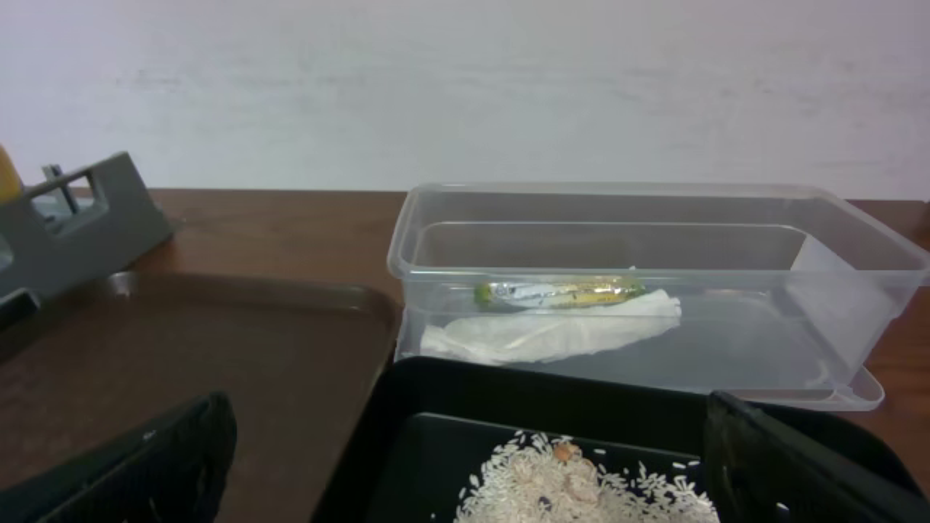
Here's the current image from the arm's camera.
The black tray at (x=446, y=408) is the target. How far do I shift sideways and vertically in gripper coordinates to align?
1.0 centimeters left / 14.2 centimeters down
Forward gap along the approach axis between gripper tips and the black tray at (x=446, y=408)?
16.3 centimeters
